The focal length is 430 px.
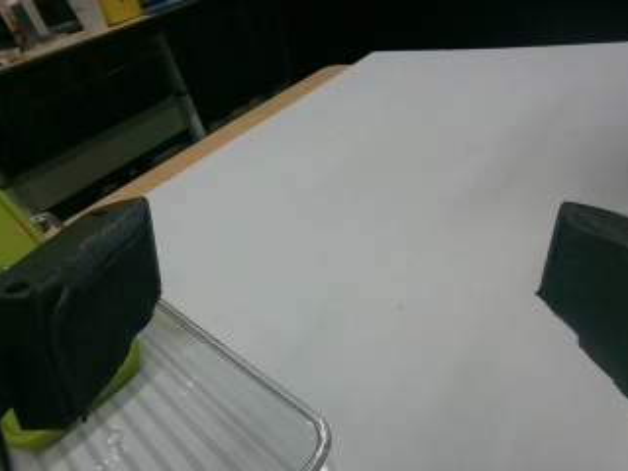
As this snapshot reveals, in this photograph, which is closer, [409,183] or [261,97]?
[409,183]

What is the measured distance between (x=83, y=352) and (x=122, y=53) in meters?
2.00

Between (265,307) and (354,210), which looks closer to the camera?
(265,307)

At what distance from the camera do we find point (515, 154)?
1.131 ft

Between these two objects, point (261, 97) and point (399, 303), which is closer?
point (399, 303)

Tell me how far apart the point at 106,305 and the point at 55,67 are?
1.18m

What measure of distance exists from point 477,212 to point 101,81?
73.69 inches

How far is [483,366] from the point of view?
203 mm

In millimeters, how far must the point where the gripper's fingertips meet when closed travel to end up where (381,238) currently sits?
194

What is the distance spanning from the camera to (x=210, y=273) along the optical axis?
1.013 feet

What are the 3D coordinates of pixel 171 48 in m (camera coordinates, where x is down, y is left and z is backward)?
(-0.933, 0.706, -2.121)

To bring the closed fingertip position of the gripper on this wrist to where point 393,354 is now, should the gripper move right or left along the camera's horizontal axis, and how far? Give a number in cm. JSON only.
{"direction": "right", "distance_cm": 3.5}

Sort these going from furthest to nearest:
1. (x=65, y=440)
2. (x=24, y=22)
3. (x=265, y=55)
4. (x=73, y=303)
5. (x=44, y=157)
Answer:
(x=265, y=55), (x=44, y=157), (x=24, y=22), (x=65, y=440), (x=73, y=303)

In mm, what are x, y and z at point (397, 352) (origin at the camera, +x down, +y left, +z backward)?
(61, -44, -221)

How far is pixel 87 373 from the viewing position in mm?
69

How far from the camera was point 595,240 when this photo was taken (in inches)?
3.01

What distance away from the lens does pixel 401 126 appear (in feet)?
1.42

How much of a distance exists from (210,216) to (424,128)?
8.74 inches

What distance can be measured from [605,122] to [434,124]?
14.3 cm

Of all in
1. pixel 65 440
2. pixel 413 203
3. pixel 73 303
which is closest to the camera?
pixel 73 303

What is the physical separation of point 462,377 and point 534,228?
12.3 centimetres

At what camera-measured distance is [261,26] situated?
2.44m

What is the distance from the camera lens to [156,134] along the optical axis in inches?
71.41

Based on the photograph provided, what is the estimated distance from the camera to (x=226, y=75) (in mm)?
2377

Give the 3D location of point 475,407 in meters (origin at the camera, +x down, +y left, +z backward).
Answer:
(0.077, -0.072, -0.188)

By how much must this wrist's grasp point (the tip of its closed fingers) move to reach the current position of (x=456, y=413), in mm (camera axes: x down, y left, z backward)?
(84, -57, -80)

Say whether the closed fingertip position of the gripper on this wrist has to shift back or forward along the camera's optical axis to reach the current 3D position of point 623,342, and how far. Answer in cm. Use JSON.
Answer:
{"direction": "back", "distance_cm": 3.6}
